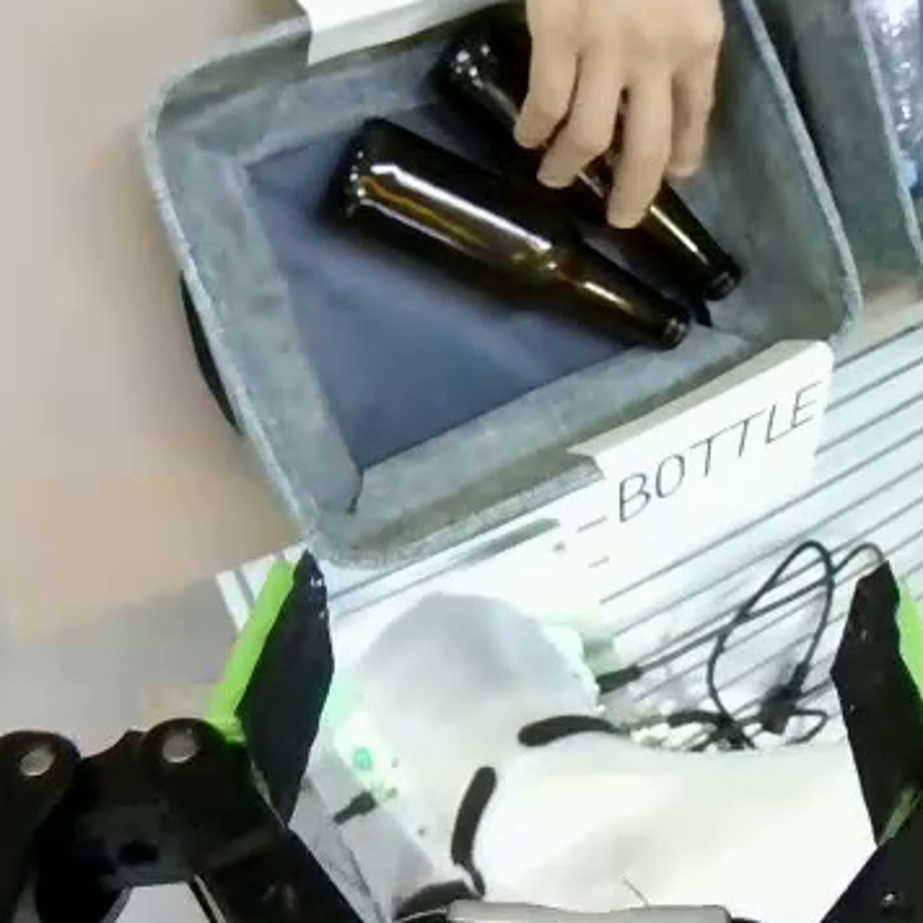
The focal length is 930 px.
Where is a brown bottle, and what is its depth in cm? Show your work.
Position in the image: (460, 216)
Opposite edges: (346, 162), (687, 321)
Size in pixels = sqrt((687 - 346)**2 + (321 - 162)**2) = 376 px
Real size ~ 20.3 cm
Distance from the camera = focal length * real size / size in pixels = 930 * 20.3 / 376 = 50.2 cm
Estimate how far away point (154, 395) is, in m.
0.45
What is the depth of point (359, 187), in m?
0.46
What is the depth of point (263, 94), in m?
0.42
